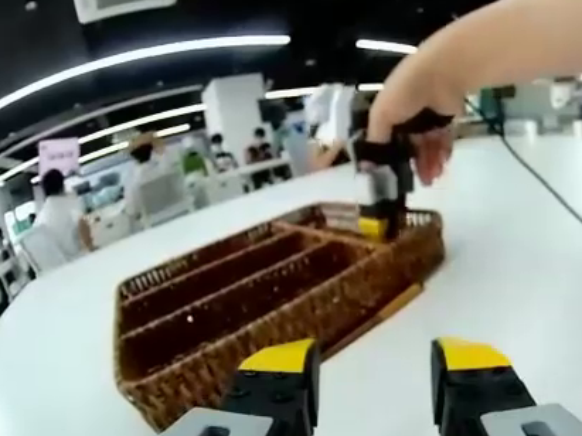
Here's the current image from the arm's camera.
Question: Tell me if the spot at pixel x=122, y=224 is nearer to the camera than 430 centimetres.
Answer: yes

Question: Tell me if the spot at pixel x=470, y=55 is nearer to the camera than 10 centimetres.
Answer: no

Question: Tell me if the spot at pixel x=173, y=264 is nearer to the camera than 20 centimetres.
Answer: no

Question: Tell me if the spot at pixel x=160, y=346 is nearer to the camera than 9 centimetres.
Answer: no

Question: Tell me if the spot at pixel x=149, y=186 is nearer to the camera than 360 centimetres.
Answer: yes

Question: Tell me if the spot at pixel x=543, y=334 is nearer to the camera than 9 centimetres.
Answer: no

